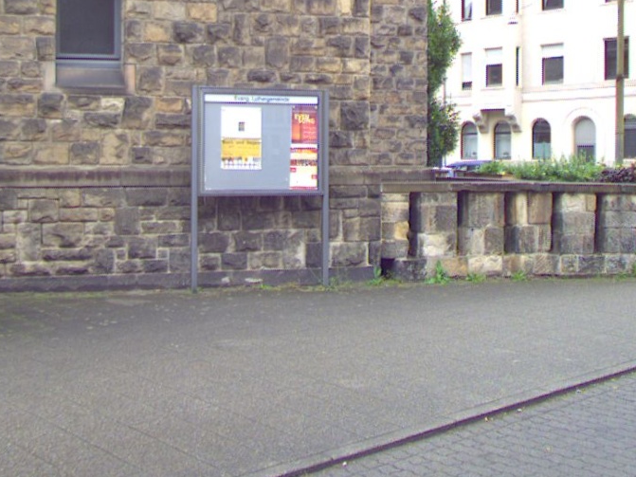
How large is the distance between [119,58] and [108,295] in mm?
2420

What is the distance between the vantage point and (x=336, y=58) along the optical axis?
10114mm

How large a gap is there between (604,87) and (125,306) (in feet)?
135

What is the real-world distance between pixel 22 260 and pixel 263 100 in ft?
9.28

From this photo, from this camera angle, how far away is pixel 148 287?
371 inches

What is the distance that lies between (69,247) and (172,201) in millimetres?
1118

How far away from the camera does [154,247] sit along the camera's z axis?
9443 millimetres

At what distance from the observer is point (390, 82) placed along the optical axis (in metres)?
13.8

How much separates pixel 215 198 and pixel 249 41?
164 centimetres

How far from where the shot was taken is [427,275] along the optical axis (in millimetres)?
10559

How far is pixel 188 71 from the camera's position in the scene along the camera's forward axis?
9.55m

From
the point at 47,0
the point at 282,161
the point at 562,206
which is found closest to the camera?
the point at 47,0

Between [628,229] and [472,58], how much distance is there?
134ft

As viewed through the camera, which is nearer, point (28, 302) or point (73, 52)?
point (28, 302)

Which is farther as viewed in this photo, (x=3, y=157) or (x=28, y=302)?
(x=3, y=157)

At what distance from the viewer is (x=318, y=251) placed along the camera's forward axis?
1007cm

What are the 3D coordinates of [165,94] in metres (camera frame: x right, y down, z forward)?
(-1.58, -1.43, 9.54)

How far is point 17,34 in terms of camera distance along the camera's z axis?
892 centimetres

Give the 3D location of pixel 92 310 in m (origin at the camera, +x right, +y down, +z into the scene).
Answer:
(-1.94, 0.59, 8.05)

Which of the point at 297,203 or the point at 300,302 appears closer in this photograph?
the point at 300,302

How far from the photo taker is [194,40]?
9568 mm

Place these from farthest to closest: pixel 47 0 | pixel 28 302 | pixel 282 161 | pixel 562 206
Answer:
1. pixel 562 206
2. pixel 282 161
3. pixel 47 0
4. pixel 28 302

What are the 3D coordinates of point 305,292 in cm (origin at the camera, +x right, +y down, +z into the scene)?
(-13, 52, 948)
